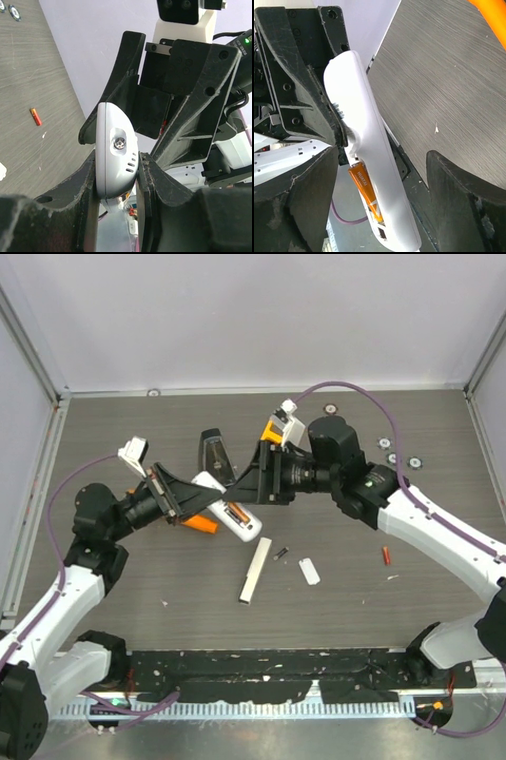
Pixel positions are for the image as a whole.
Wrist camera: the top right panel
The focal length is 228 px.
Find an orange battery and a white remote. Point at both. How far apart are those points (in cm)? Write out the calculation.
Orange battery: pixel (366, 193), depth ≈ 15.1 cm
White remote: pixel (356, 105), depth ≈ 14.3 cm
Difference in the image plane ≈ 5.8 cm
Depth difference = 15.1 - 14.3 = 0.8 cm
Straight-line distance = √(difference in the image plane² + depth difference²) = √(5.8² + 0.8²) = 5.9 cm
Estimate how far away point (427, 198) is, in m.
0.460
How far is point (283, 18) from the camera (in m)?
0.174
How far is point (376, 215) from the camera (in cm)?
15.4
